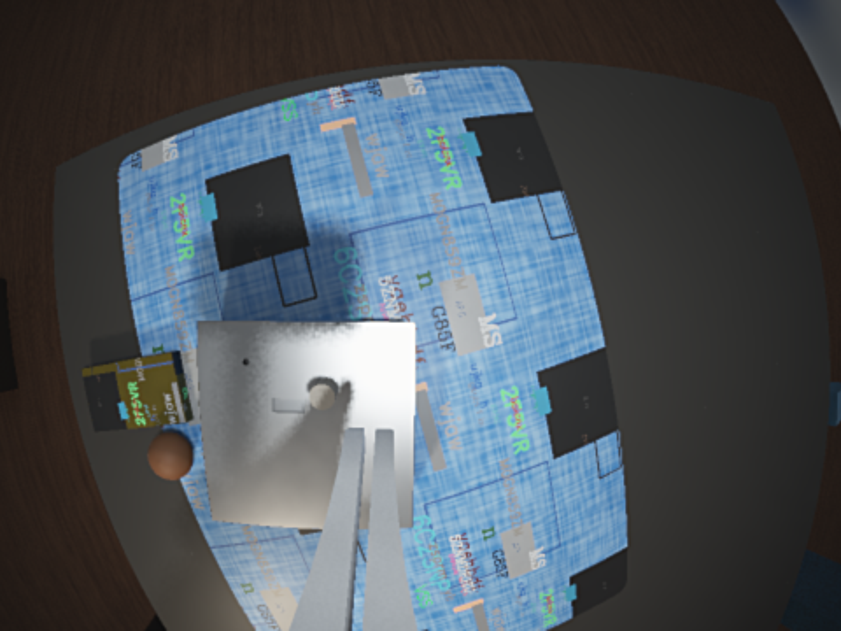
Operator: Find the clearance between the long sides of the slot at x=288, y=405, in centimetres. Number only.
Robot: 0.9
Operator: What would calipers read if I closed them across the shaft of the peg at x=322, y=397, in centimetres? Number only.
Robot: 1.4
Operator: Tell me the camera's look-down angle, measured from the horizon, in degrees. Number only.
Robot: 81
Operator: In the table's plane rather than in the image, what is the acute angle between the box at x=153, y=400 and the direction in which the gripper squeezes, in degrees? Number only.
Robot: 10
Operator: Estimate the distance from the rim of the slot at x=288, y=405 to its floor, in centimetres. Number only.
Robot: 0.5
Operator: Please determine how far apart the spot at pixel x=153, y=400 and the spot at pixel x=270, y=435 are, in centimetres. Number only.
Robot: 10.6
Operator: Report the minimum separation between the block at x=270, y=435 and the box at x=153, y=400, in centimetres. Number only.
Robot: 2.5
